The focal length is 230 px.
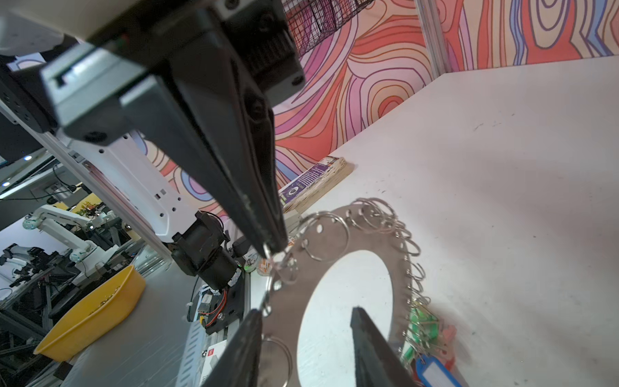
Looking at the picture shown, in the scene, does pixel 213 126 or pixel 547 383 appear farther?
pixel 547 383

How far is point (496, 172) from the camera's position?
0.331 m

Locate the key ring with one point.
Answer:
(337, 233)

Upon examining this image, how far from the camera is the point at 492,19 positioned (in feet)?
1.771

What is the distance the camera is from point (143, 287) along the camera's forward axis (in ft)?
2.090

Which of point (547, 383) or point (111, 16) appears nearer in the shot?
point (111, 16)

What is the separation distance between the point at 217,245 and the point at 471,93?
63.2 cm

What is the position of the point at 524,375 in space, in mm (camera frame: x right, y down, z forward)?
(161, 127, 178)

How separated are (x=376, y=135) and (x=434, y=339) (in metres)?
0.497

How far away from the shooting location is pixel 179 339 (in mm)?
409

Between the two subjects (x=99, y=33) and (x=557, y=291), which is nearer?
(x=99, y=33)

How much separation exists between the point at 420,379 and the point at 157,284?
2.178 feet

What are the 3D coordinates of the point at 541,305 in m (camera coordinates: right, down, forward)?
(0.198, 0.089, 0.203)

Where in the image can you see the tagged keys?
[427, 327]

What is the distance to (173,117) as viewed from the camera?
88 millimetres

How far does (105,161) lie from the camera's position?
0.318 meters

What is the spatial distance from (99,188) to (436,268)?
0.742 meters

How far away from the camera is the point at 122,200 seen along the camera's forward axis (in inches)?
24.11

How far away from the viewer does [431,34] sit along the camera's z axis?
67.5cm
